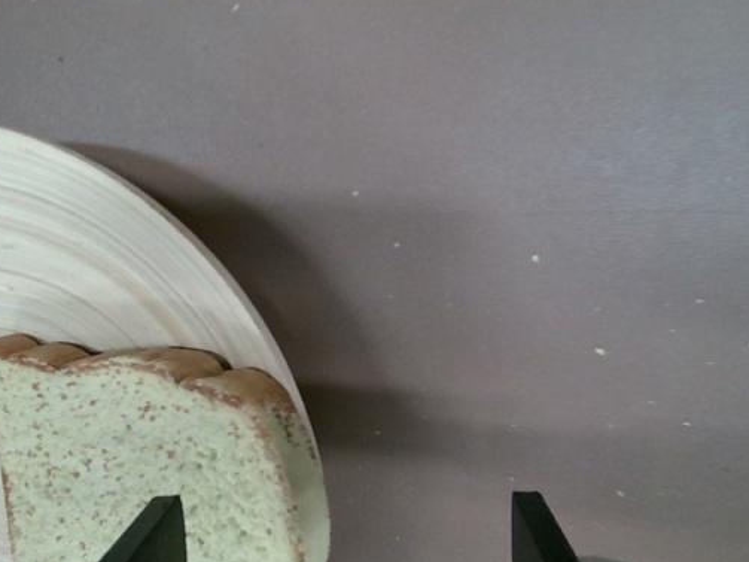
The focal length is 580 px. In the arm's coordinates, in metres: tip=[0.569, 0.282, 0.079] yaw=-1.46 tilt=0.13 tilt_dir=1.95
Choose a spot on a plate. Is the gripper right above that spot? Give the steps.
Plate: pixel (30, 240)
Going straight down, the gripper lands at: (383, 407)
Gap right in the image ≈ -0.129 m
Gap up in the image ≈ 0.074 m
Image right, in the arm's axes = (cos(yaw), sin(yaw)) = (cos(-1.46), sin(-1.46)) = (0.111, -0.994)
Image up, in the arm's axes = (-sin(yaw), cos(yaw)) = (0.994, 0.111)
Move = gap right · image right + gap up · image up = -0.129 · (0.111, -0.994) + 0.074 · (0.994, 0.111) = (0.059, 0.136) m
New position = tip + move = (0.569, 0.282) + (0.059, 0.136) = (0.628, 0.418) m
Length of the move = √(0.059² + 0.136²) = 0.148 m
Lined up (within 0.02 m)? 0.148 ≥ 0.02, so no
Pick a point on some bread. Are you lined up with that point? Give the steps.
Bread: pixel (100, 434)
Going straight down, the gripper lands at: (383, 407)
Gap right in the image ≈ -0.102 m
Gap up in the image ≈ 0.001 m
Image right, in the arm's axes = (cos(yaw), sin(yaw)) = (cos(-1.46), sin(-1.46)) = (0.111, -0.994)
Image up, in the arm's axes = (-sin(yaw), cos(yaw)) = (0.994, 0.111)
Move = gap right · image right + gap up · image up = -0.102 · (0.111, -0.994) + 0.001 · (0.994, 0.111) = (-0.010, 0.101) m
New position = tip + move = (0.569, 0.282) + (-0.010, 0.101) = (0.559, 0.383) m
Length of the move = √((-0.010)² + 0.101²) = 0.101 m
Lined up (within 0.02 m)? 0.101 ≥ 0.02, so no
